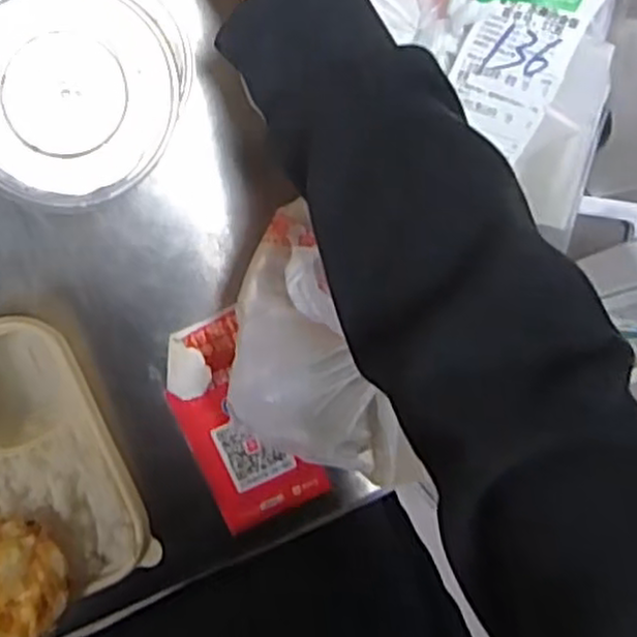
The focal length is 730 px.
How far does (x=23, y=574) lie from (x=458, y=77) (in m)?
0.393

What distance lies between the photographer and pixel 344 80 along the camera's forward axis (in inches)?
13.04

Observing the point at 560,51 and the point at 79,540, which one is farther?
the point at 79,540

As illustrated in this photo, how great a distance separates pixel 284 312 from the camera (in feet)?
1.490

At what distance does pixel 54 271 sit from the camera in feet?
1.575

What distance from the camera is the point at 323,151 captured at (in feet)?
1.108

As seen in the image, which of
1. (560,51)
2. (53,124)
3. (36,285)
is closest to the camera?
(53,124)

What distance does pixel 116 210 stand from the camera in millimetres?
480

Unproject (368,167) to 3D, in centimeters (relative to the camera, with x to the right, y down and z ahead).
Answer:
(2.1, -6.6, 32.5)

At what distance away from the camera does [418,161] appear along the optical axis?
32.1cm

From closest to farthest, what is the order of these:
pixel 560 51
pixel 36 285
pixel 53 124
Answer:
1. pixel 53 124
2. pixel 560 51
3. pixel 36 285

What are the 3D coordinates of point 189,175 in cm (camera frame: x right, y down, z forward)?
(-8.7, -9.7, 49.2)

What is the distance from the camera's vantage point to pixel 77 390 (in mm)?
468

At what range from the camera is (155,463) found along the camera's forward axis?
0.572 metres

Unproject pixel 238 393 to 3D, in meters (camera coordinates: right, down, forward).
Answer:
(-0.050, 0.044, 0.460)

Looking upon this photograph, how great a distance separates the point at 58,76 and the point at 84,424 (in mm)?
231

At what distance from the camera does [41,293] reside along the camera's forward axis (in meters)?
0.484

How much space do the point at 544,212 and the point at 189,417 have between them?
27.4 cm

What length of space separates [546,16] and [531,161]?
0.120 metres

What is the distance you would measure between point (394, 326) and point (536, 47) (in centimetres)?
18.5

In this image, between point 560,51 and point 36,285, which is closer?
point 560,51

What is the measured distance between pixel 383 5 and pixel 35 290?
0.947 ft
